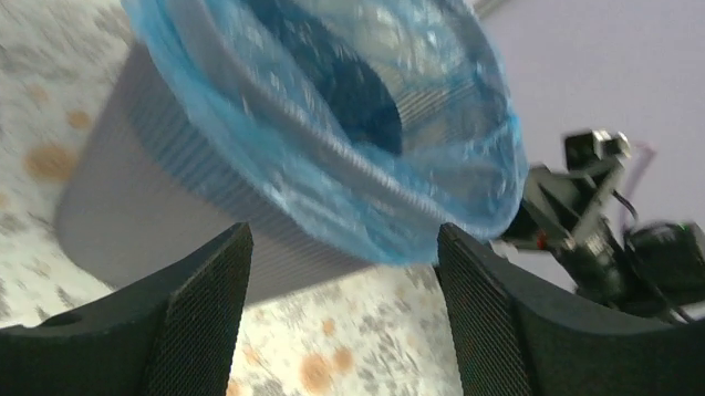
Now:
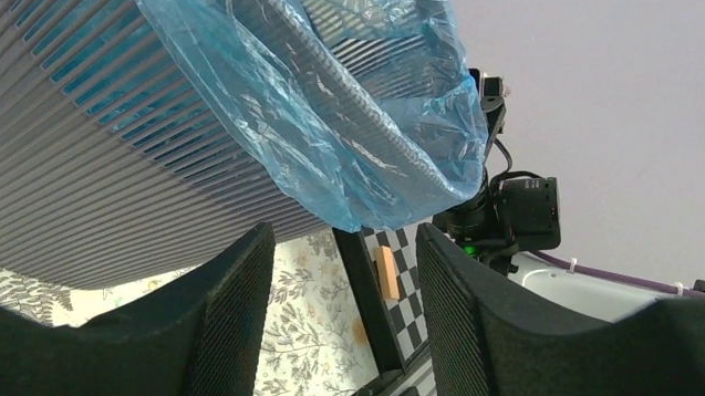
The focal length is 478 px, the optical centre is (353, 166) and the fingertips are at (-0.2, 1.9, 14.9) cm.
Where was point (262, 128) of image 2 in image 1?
[286, 191]
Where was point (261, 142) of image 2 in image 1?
[287, 201]
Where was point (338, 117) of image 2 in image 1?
[344, 178]
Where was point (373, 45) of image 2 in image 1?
[433, 96]
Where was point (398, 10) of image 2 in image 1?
[450, 63]
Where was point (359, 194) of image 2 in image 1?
[385, 234]
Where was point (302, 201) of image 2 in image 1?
[334, 244]
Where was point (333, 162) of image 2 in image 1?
[351, 211]
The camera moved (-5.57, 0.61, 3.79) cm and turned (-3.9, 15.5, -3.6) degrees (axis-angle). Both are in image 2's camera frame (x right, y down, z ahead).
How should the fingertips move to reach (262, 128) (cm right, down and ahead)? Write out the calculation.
Same point in image 1: (286, 191)
Lens distortion: small
Without the rotation = (286, 191) rotated by (3.9, -15.5, 3.6) degrees = (145, 150)
Disparity in x = 145 − 262 = -117 px
Pixels from centre = 145 − 353 = -208 px
Depth = (focal length × move right − pixels from centre × move ahead) ÷ disparity = (478 × (-5.57) − (-208) × 3.79) ÷ (-117) = (-2662.46 − (-788.32)) ÷ (-117) = -1874.14 ÷ (-117) = 16.0 cm
Right of the camera = (x − centre x) × depth ÷ focal length = (262 − 353) × 16.0 ÷ 478 = -3.0 cm
Down from the camera = (y − centre y) × depth ÷ focal length = (128 − 166) × 16.0 ÷ 478 = -1.3 cm
From the fingertips = (right, down, depth) − fingertips = (-3.0, -1.3, 16.0) − (-0.2, 1.9, 14.9) = (-2.8, -3.2, 1.1) cm
Would closing now pinch that exact spot? no
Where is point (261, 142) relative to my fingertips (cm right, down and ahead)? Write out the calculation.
Same point in image 1: (287, 201)
Lens distortion: small
Without the rotation = (287, 201) rotated by (3.9, -15.5, 3.6) degrees = (146, 161)
Disparity in x = 146 − 261 = -115 px
Pixels from centre = 146 − 353 = -207 px
Depth = (focal length × move right − pixels from centre × move ahead) ÷ disparity = (478 × (-5.57) − (-207) × 3.79) ÷ (-115) = (-2662.46 − (-784.53)) ÷ (-115) = -1877.93 ÷ (-115) = 16.3 cm
Right of the camera = (x − centre x) × depth ÷ focal length = (261 − 353) × 16.3 ÷ 478 = -3.1 cm
Down from the camera = (y − centre y) × depth ÷ focal length = (142 − 166) × 16.3 ÷ 478 = -0.8 cm
From the fingertips = (right, down, depth) − fingertips = (-3.1, -0.8, 16.3) − (-0.2, 1.9, 14.9) = (-2.9, -2.7, 1.4) cm
Would closing now pinch that exact spot? no
